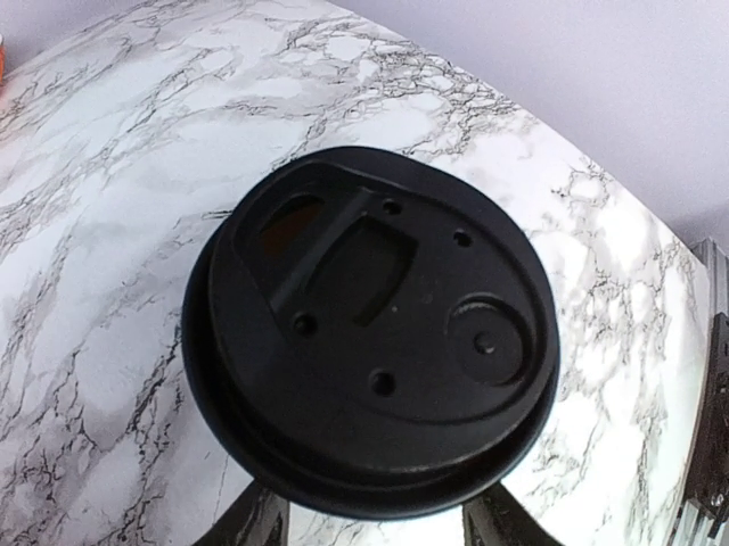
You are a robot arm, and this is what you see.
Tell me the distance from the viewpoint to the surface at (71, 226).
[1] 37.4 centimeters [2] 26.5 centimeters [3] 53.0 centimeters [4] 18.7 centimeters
4
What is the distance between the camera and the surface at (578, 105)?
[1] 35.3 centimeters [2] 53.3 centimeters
1
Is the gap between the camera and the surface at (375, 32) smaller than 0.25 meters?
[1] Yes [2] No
2
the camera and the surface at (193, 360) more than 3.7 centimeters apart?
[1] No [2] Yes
2
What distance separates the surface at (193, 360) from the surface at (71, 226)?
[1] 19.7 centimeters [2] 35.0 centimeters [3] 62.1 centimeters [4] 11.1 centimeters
1
